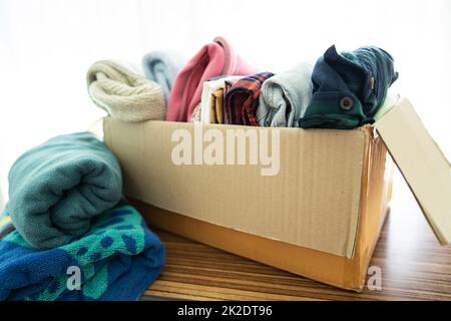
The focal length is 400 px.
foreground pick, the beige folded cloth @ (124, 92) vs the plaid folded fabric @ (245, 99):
plaid folded fabric
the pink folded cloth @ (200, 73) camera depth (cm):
65.4
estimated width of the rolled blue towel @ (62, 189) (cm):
15.9
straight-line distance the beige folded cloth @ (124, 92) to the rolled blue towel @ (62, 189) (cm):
21.2
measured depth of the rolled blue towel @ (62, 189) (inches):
20.1
